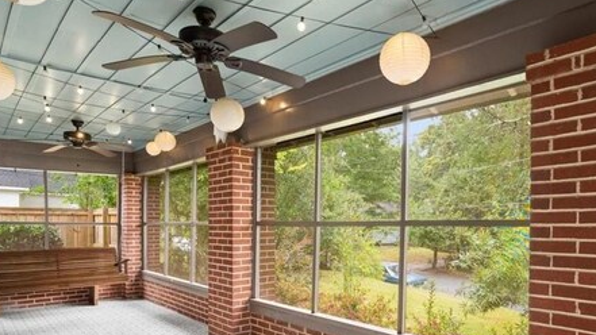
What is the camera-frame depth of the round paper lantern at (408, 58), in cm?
210.7
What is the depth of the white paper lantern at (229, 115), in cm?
312.7
